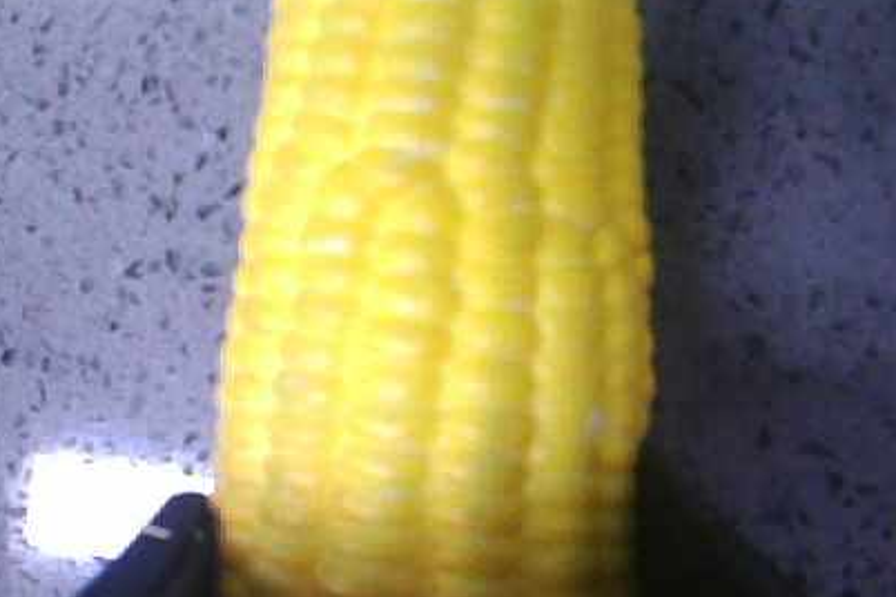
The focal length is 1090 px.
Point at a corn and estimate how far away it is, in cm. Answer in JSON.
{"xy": [449, 319], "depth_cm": 10.0}
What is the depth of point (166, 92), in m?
0.152
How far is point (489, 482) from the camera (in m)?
0.096
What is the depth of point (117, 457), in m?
0.151
